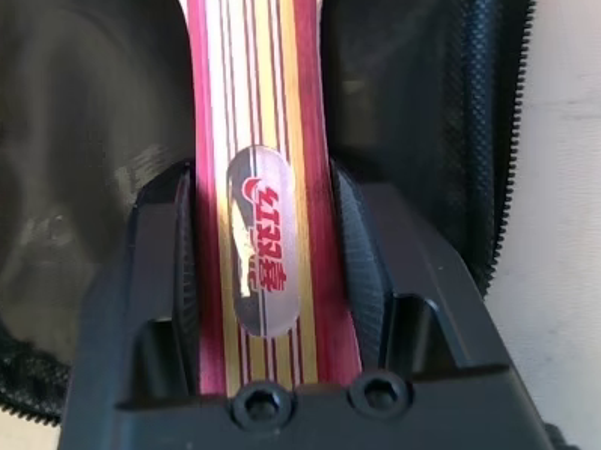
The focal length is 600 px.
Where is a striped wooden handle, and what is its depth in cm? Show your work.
Position in the image: (276, 322)
Edges: (196, 140), (324, 129)
Size in the image = √((324 - 196)² + (140 - 129)²) = 128 px
True size ≈ 2.4 cm
Depth = focal length · true size / size in the image = 600 · 2.4 / 128 = 11.2 cm
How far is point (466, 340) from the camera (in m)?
0.074
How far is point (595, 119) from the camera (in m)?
0.133
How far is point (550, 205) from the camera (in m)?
0.135
